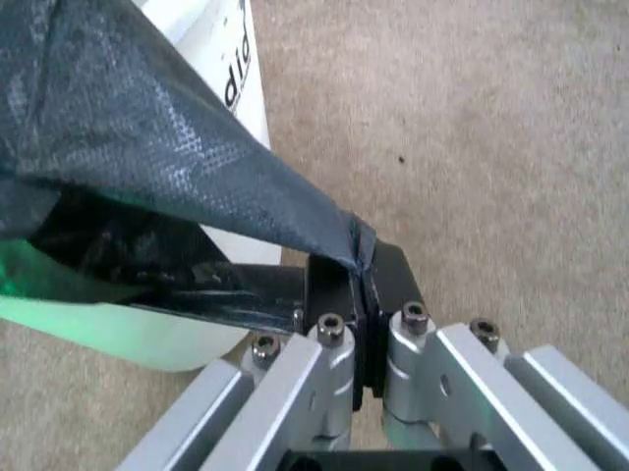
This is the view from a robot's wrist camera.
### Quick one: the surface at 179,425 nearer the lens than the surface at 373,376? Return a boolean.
True

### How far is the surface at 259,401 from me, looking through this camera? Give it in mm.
Approx. 65 mm

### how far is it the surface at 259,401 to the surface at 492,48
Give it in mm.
Approx. 515 mm

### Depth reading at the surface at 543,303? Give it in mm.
Approx. 321 mm

